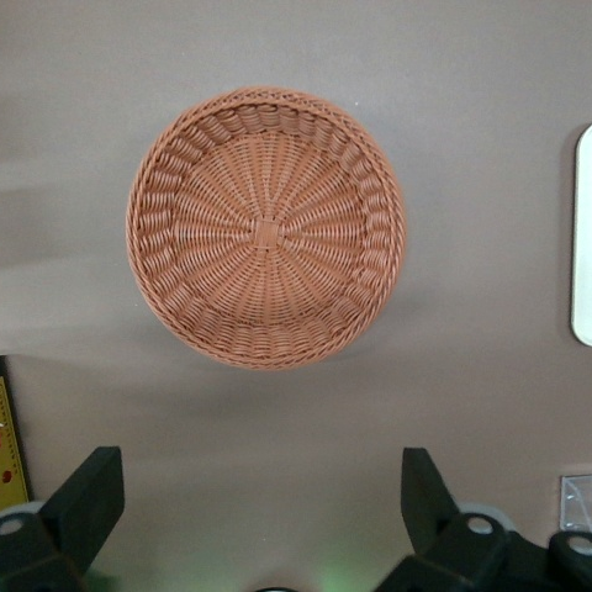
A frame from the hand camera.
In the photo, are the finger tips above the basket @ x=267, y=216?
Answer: no
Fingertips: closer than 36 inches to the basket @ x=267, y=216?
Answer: yes
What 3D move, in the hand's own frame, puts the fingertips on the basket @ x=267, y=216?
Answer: 1.0 inches to the left, 3.3 inches up, 15.6 inches forward
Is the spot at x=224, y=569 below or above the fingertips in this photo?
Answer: below
